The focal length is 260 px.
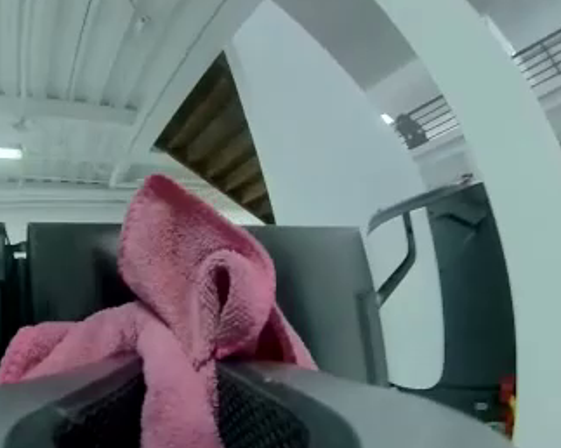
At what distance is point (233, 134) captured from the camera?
8.128ft

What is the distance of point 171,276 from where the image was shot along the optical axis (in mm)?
95

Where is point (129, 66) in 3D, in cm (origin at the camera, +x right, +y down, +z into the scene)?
(-108.8, -127.0, 163.0)

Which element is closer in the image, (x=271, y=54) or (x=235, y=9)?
(x=235, y=9)

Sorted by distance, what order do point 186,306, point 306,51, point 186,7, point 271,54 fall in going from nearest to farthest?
point 186,306
point 186,7
point 271,54
point 306,51

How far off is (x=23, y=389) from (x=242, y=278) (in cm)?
8.1

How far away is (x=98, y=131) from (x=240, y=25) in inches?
69.05

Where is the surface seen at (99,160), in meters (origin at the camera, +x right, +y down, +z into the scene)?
(-2.076, -0.785, 2.541)

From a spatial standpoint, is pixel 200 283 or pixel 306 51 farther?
pixel 306 51

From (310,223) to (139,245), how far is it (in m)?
1.355

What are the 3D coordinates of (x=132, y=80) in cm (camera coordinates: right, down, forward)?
(-113.9, -122.8, 177.4)

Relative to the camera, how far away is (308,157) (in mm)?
1659

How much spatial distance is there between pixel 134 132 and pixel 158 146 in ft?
1.334

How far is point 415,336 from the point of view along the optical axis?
113.8 cm

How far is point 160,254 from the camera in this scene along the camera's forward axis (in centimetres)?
9.5

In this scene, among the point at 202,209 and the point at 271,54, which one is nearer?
the point at 202,209

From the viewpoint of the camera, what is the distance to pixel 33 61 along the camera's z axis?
112.1cm

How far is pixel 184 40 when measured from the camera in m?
1.452

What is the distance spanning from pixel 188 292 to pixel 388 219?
4.236ft

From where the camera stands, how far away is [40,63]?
1.170 metres

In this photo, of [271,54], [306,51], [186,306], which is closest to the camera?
[186,306]

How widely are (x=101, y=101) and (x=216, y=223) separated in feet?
8.327

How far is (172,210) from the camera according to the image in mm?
97
